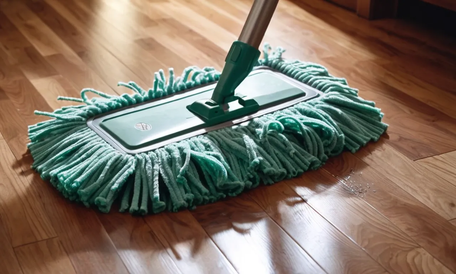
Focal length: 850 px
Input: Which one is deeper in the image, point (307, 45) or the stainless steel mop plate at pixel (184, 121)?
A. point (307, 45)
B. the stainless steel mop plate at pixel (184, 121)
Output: A. point (307, 45)
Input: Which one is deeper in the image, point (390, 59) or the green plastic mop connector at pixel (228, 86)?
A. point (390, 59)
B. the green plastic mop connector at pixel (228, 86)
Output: A. point (390, 59)
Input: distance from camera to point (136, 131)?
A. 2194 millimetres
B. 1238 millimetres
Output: B. 1238 millimetres
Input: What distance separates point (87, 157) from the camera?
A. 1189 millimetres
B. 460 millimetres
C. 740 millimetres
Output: A. 1189 millimetres
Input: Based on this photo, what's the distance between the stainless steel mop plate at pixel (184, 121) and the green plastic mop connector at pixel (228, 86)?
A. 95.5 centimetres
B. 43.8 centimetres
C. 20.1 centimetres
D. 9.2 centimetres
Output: D. 9.2 centimetres
